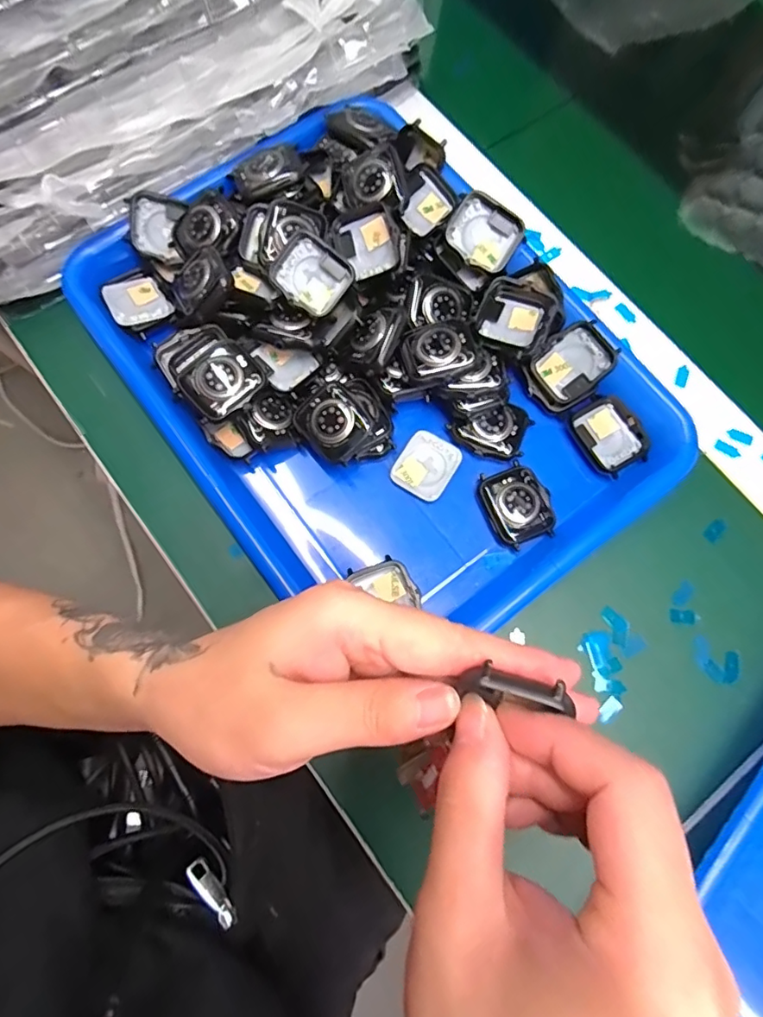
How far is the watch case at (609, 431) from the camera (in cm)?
32.0
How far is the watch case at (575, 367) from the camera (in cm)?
32.0
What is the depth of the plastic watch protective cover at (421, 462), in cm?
31.7
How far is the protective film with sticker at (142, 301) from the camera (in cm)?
32.9
